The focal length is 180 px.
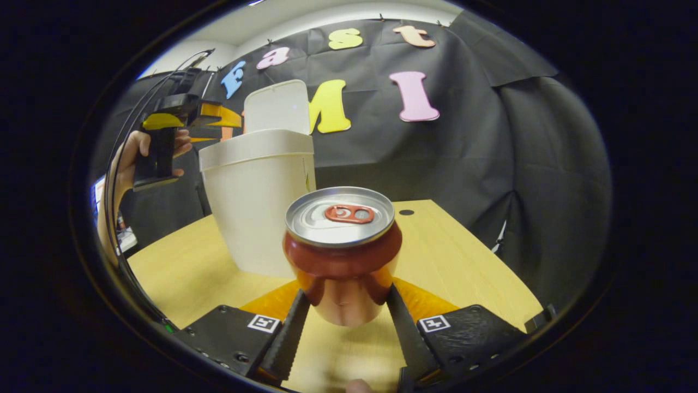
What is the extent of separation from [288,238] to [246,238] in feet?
0.852

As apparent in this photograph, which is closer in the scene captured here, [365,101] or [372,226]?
[372,226]

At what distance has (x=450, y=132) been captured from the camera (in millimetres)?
565

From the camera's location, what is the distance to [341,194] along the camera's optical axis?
0.100m

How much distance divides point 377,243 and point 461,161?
0.716 metres

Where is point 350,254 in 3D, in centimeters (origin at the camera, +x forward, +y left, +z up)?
(7.2, 0.0, -2.5)

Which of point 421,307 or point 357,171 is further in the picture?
point 357,171

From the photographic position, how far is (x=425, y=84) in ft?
1.696

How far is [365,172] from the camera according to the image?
0.709 m

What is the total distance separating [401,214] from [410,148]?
0.302m

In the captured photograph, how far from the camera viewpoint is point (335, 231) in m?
0.074

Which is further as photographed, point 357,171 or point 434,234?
point 357,171

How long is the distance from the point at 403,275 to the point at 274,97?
55.3cm

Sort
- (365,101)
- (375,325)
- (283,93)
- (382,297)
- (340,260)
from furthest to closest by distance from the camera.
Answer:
(365,101), (283,93), (375,325), (382,297), (340,260)

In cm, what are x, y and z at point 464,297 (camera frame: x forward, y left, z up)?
(18.7, -17.7, -16.6)

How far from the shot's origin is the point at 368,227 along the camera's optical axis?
0.076 metres

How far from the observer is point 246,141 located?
0.214 metres

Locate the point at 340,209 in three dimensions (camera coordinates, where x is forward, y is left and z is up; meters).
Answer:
(0.087, 0.005, -0.004)

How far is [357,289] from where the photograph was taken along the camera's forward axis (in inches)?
3.05

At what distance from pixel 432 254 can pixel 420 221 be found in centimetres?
18.9

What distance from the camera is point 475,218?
0.650 metres

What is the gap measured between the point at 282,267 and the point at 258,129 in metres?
0.395

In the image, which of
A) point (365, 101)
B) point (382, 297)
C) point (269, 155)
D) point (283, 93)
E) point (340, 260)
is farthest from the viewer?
point (365, 101)
